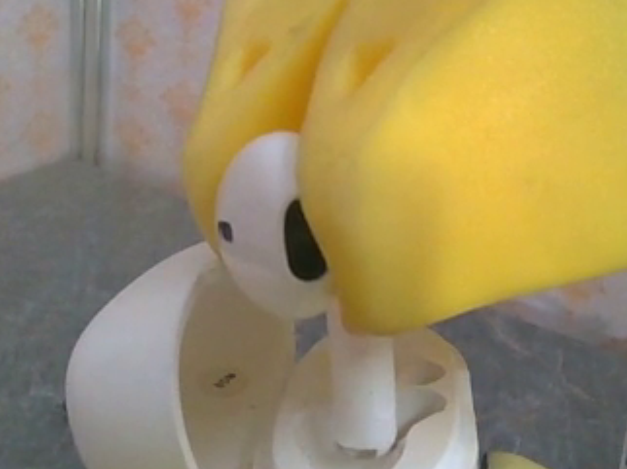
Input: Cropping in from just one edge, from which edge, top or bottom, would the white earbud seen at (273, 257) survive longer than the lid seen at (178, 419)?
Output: Bottom
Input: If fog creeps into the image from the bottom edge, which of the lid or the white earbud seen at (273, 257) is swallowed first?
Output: The lid
